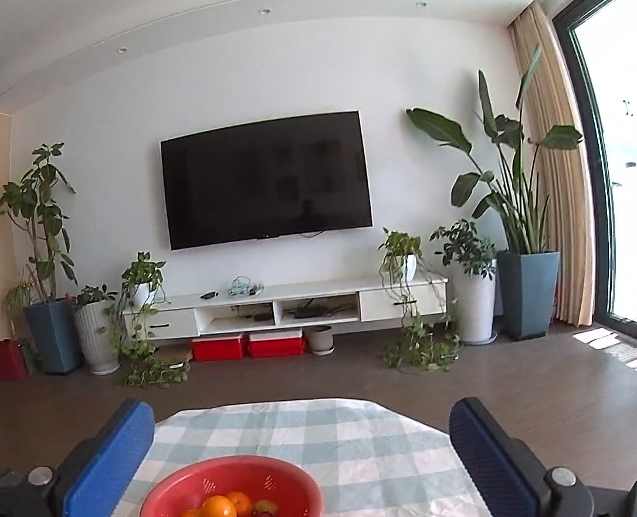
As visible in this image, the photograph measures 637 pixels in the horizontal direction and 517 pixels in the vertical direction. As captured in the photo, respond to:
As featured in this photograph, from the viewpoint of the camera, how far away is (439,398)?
1481 millimetres

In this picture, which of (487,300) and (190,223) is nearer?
(487,300)

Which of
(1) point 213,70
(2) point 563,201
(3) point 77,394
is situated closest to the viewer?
(3) point 77,394

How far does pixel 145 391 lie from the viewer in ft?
5.854

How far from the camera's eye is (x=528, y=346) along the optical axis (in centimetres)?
187.7

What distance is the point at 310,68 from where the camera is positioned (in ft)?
7.470

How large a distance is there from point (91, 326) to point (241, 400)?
1.205 metres

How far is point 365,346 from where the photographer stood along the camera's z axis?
2.231 metres

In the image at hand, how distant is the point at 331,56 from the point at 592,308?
254.4 centimetres

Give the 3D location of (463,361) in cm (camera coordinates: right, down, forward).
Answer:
(81.5, 55.3, 182.7)

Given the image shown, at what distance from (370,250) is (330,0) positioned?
1795 mm

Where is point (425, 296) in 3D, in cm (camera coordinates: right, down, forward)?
(62.1, 21.0, 201.5)

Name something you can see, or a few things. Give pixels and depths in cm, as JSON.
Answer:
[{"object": "bowl", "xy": [176, 495], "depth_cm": 33.0}]

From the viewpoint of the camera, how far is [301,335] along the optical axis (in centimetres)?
221.2

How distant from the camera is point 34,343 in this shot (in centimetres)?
218.5

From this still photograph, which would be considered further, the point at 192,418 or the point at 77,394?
the point at 77,394

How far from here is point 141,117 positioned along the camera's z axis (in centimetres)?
229.9

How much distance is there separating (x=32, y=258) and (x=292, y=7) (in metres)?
2.632
